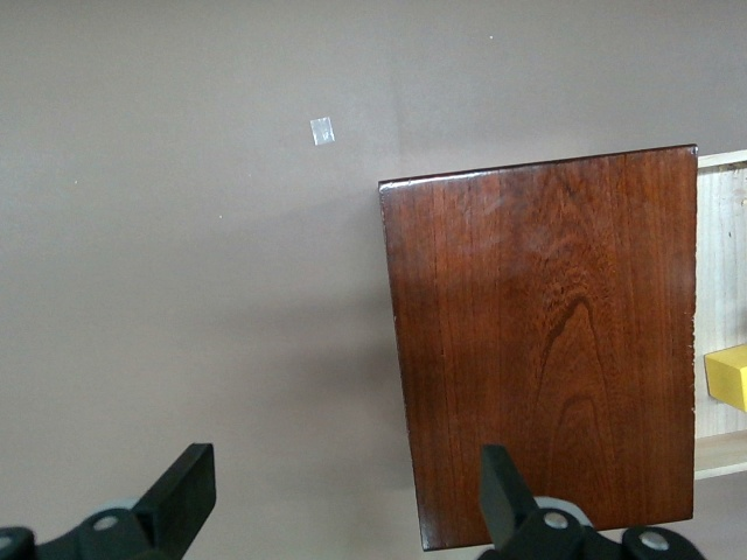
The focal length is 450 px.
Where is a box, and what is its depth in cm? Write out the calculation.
Position in the image: (547, 350)
Edges: (400, 366), (693, 332)
Size in pixels = √((693 − 400)² + (366 − 332)²) = 295 px
Physical size ≈ 25.4 cm
Depth = focal length × physical size ÷ size in pixels = 450 × 25.4 ÷ 295 = 38.7 cm
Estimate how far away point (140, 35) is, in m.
0.531
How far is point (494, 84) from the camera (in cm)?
54.4
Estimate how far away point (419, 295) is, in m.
0.377
